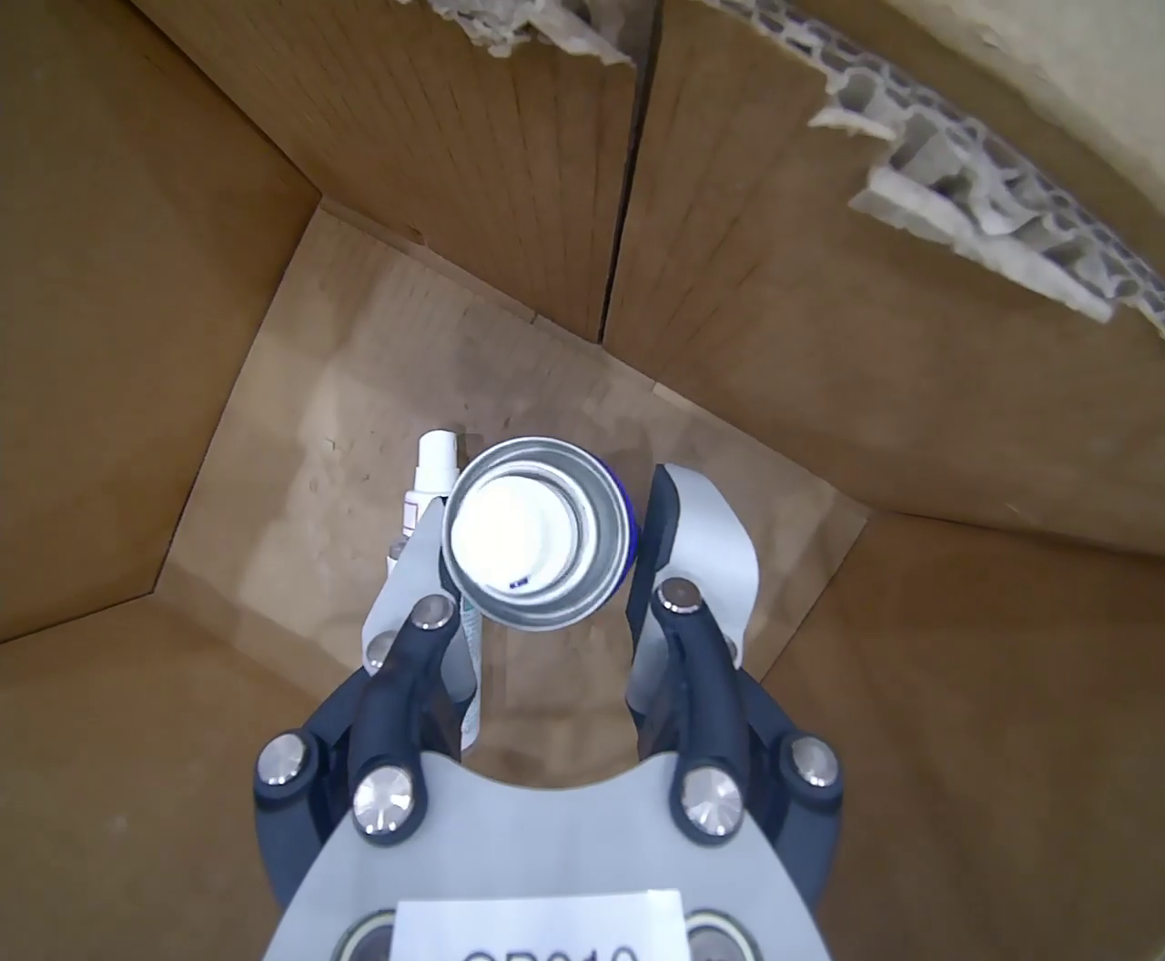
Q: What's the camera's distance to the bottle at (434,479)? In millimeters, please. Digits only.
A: 175
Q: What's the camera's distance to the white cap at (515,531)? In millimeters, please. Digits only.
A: 87
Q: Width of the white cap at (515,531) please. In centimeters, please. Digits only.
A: 2.4
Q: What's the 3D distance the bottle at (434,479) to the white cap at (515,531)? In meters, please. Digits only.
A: 0.099
